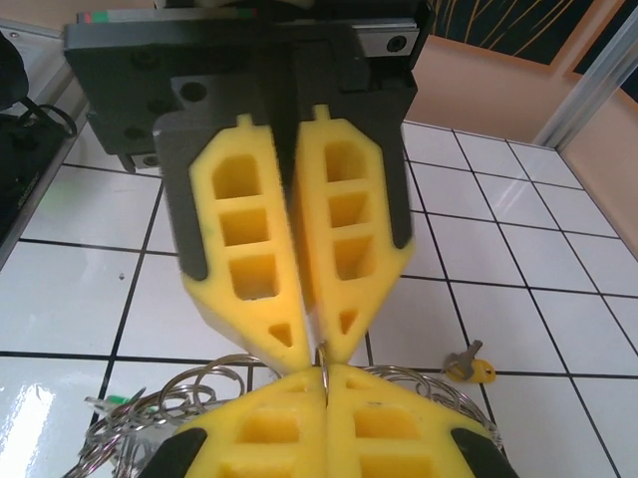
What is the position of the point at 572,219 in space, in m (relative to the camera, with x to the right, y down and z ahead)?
(0.354, -0.033, 0.544)

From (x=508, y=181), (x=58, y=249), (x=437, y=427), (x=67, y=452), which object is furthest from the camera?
(x=508, y=181)

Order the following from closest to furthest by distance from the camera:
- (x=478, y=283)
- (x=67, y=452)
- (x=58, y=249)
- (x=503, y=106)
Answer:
(x=67, y=452)
(x=58, y=249)
(x=478, y=283)
(x=503, y=106)

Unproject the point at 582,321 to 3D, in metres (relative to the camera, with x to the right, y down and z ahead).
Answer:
(0.285, 0.084, 0.421)

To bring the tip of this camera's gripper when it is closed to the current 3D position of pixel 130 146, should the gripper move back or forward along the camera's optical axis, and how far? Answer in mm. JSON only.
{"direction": "forward", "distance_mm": 28}

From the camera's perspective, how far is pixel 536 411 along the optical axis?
0.34 meters

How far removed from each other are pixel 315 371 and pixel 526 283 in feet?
1.40

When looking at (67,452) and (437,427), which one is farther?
(67,452)

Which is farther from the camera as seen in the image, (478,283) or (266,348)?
(478,283)

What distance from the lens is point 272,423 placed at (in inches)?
2.81

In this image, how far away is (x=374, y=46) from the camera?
0.387 ft

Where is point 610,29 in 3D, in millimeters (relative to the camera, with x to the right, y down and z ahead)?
(438, -321, 586)

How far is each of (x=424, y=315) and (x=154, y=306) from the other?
0.24 m

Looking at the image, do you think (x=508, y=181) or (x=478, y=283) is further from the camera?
(x=508, y=181)

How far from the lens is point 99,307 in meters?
0.30

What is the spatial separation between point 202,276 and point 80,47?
0.193ft

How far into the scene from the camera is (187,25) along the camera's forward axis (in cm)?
9.6

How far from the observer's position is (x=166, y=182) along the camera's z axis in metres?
0.09

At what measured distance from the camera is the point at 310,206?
93 millimetres

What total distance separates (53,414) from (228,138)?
0.849 feet

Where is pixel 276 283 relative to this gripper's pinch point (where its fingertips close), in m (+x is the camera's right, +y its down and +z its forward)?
(-0.012, -0.025, 0.003)

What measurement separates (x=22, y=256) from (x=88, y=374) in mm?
123

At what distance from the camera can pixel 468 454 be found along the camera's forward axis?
5.7 centimetres

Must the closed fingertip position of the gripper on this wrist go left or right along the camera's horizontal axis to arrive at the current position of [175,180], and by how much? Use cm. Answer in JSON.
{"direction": "left", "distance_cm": 3.4}

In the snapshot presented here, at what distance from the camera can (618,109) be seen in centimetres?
61.6

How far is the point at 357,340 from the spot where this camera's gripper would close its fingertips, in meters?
0.01
